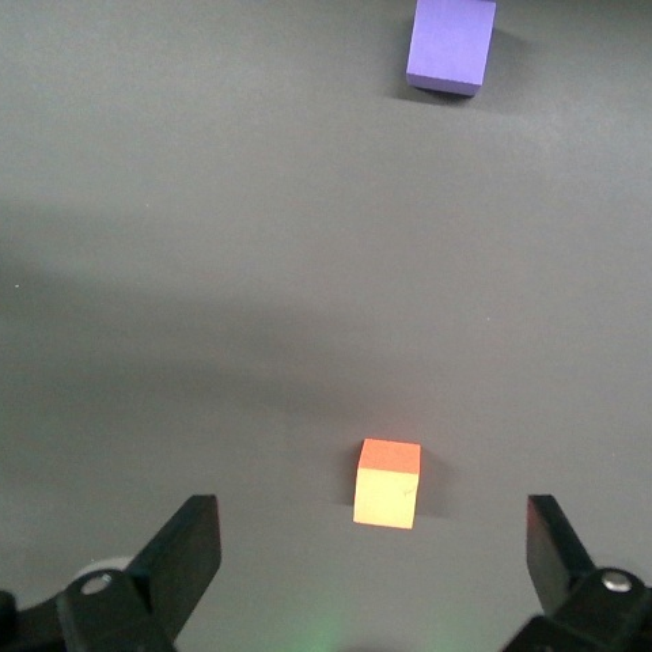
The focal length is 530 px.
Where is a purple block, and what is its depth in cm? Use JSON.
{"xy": [453, 30], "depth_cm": 40.4}
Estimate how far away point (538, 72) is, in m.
0.461
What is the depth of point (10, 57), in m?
0.480
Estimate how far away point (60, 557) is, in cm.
62.2
